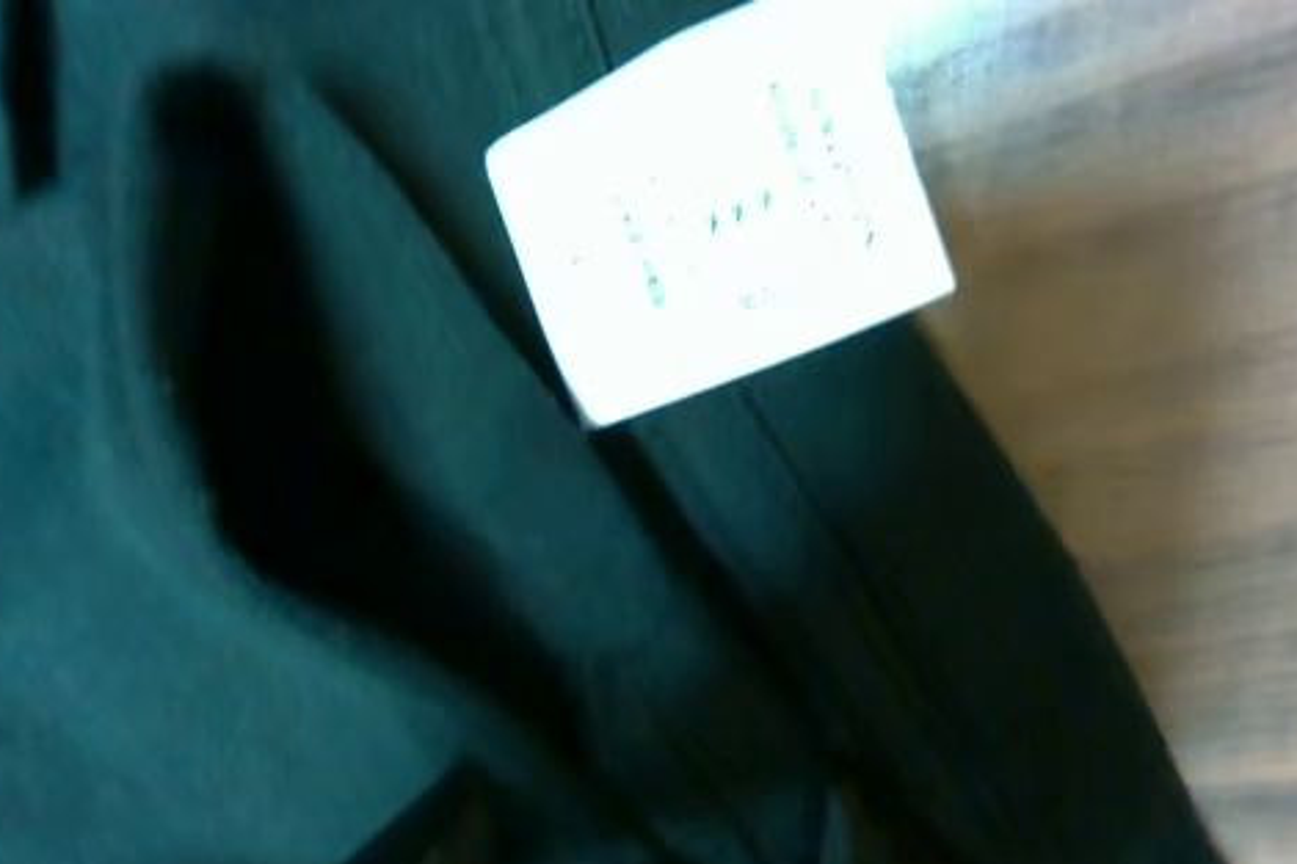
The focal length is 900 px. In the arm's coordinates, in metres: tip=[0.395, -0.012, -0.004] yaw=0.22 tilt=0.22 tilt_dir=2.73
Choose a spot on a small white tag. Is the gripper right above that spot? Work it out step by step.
Small white tag: at (710, 194)
Where the gripper would land: (660, 804)
Gap right in the picture ≈ 0.004 m
Gap up in the picture ≈ 0.064 m
Picture right, in the arm's axes = (cos(yaw), sin(yaw)) = (cos(0.22), sin(0.22)) = (0.976, 0.218)
Picture up, in the arm's axes = (-sin(yaw), cos(yaw)) = (-0.218, 0.976)
Move = gap right × picture right + gap up × picture up = 0.004 × (0.976, 0.218) + 0.064 × (-0.218, 0.976) = (-0.010, 0.063) m
Goal = tip + move = (0.395, -0.012) + (-0.010, 0.063) = (0.385, 0.051) m
Length of the move = √((-0.010)² + 0.063²) = 0.064 m
Lined up (within 0.02 m)? 0.064 ≥ 0.02, so no
